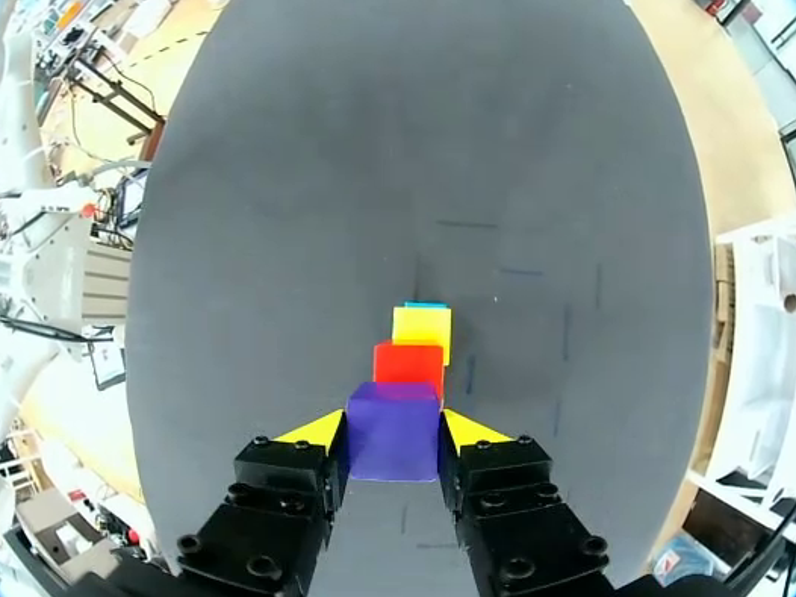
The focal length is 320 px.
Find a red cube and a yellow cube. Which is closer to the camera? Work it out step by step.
Red cube: at (407, 362), depth: about 13.4 cm
Yellow cube: at (422, 329), depth: about 16.4 cm
Depths: 13.4 < 16.4
Closer: red cube
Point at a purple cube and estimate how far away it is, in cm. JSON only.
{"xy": [392, 428], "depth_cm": 9.5}
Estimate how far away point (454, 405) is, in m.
0.25
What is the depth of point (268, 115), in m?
0.27
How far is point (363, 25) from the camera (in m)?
0.27
